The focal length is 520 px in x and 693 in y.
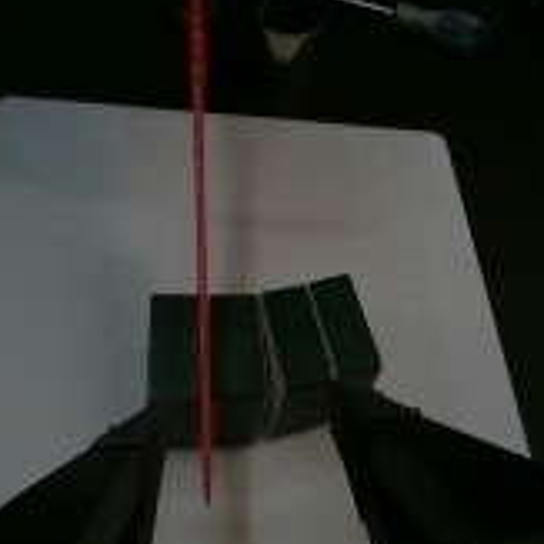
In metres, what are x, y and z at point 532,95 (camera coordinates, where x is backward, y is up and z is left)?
(-0.398, 0.096, -0.190)

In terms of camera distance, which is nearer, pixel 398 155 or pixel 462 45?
pixel 398 155

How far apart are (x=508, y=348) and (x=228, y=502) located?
167 mm

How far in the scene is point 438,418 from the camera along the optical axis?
0.846 feet

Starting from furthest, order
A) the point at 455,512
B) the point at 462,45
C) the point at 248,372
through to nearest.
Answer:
the point at 462,45 → the point at 248,372 → the point at 455,512

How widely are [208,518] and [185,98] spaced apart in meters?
0.207

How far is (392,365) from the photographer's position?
0.879 feet

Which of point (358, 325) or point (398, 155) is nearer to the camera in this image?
point (358, 325)

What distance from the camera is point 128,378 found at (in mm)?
241

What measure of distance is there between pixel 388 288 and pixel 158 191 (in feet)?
0.449

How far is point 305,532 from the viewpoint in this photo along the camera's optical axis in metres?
0.221

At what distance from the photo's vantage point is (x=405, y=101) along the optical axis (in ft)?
1.220

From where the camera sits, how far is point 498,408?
0.266 m

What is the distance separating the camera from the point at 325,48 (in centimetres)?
38.7

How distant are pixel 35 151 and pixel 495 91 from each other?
12.52 inches

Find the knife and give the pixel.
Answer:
(198, 201)

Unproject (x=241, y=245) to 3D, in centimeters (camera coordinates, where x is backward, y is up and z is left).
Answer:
(-28.9, 1.1, 1.7)

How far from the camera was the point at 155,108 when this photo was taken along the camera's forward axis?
329 millimetres
